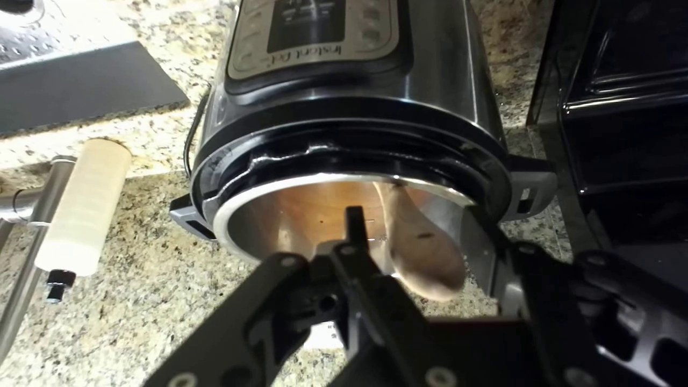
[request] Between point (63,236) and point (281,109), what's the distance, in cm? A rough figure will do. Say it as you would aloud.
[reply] forty-one centimetres
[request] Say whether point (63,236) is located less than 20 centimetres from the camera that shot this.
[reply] no
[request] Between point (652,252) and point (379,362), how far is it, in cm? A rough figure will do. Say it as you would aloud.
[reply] thirty-one centimetres
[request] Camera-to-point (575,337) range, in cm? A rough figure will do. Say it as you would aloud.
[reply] eight centimetres
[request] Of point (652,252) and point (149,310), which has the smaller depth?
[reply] point (652,252)
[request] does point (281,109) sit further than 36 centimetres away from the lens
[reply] no
